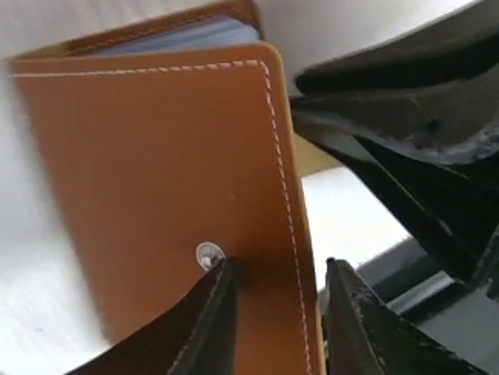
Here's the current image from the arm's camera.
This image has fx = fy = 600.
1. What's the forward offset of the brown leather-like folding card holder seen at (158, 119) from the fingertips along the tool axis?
about 2.1 centimetres
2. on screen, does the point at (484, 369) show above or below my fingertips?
below
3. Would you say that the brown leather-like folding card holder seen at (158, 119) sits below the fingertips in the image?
no
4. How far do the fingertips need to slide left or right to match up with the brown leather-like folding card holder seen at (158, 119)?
2.8 centimetres left
